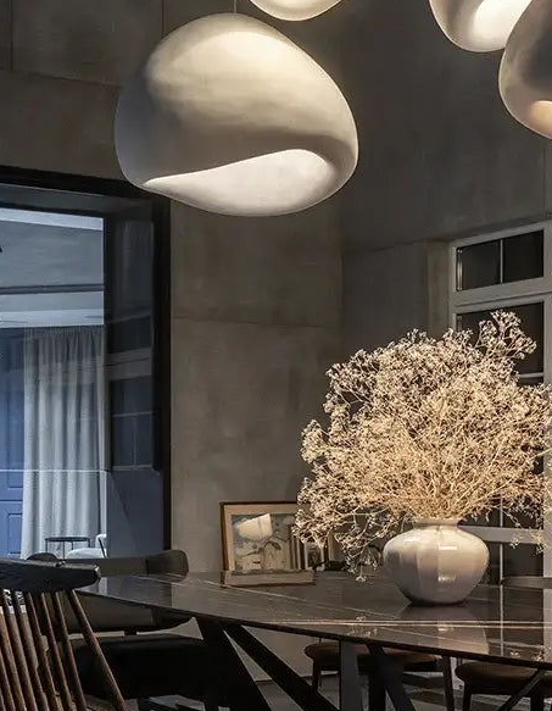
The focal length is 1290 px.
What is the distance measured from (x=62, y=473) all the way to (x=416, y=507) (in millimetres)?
3778

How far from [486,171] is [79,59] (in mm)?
2332

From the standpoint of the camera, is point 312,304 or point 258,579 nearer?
point 258,579

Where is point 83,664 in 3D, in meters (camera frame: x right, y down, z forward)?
(-0.69, 1.10, 4.56)

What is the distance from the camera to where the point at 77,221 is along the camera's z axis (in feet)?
23.8

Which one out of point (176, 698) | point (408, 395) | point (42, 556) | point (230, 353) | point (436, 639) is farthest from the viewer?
point (230, 353)

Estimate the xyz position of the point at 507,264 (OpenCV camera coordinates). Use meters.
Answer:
(1.24, -0.49, 6.94)

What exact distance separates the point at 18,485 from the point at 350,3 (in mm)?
3597

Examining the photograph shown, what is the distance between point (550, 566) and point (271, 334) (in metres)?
2.21

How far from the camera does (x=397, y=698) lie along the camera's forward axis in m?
3.89

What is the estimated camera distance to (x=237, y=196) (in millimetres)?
3669

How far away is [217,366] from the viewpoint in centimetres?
754

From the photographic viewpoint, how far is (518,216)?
6565 millimetres

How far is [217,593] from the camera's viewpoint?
3.96 metres

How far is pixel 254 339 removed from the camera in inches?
302

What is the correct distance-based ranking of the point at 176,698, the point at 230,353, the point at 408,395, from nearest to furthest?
1. the point at 408,395
2. the point at 176,698
3. the point at 230,353

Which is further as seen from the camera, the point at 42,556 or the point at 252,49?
the point at 42,556

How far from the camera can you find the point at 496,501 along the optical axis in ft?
21.1

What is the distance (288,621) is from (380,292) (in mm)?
4700

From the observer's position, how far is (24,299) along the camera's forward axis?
6.99m

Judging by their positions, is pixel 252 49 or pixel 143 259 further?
pixel 143 259

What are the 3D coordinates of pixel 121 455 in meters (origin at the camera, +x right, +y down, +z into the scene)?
(-0.87, 0.56, 7.23)

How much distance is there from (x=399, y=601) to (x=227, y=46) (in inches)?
64.4
